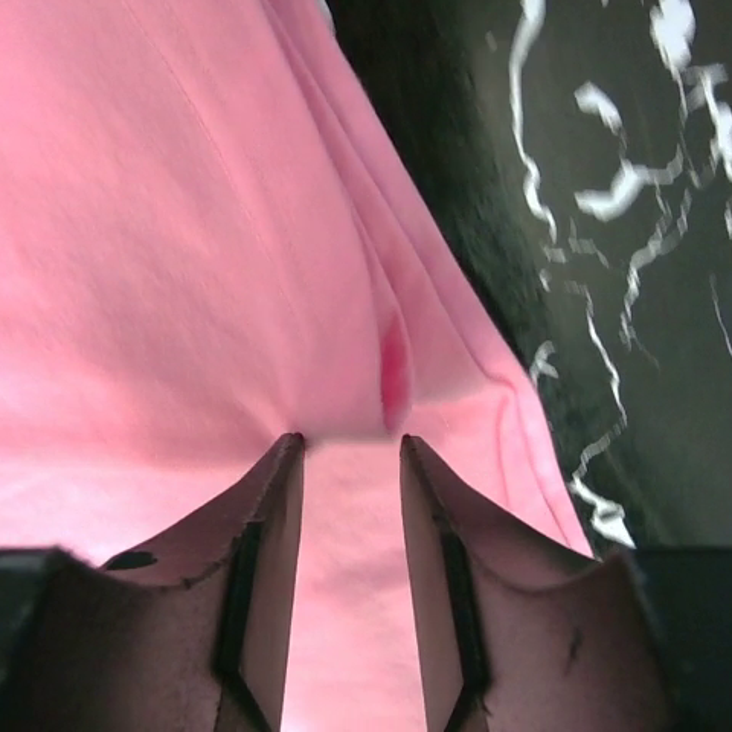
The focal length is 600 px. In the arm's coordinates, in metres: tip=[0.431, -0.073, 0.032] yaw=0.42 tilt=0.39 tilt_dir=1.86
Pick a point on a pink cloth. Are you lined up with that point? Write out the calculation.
Pink cloth: pixel (156, 252)
Where the gripper would land: (347, 415)
Offset right in the picture: about -0.044 m
Offset up in the picture: about 0.047 m
Picture right, in the arm's axes = (cos(yaw), sin(yaw)) = (cos(0.42), sin(0.42)) = (0.913, 0.408)
Picture up, in the arm's axes = (-sin(yaw), cos(yaw)) = (-0.408, 0.913)
Move = offset right * picture right + offset up * picture up = -0.044 * (0.913, 0.408) + 0.047 * (-0.408, 0.913) = (-0.059, 0.025) m
Target = tip + move = (0.431, -0.073) + (-0.059, 0.025) = (0.372, -0.048) m
Distance to move = sqrt((-0.059)^2 + 0.025^2) = 0.064 m
Lined up (within 0.02 m)? 0.064 >= 0.02, so no
